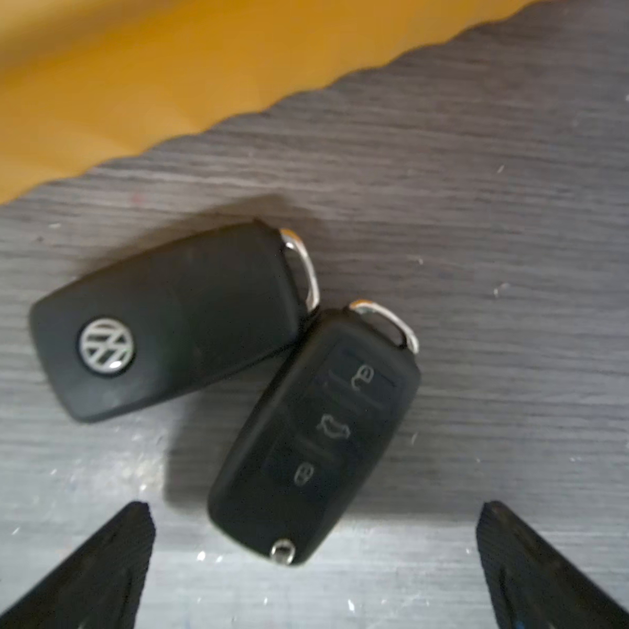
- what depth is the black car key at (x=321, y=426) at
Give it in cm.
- It's about 8.5 centimeters away.
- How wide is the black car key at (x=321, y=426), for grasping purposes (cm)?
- It's about 3.2 centimeters across.
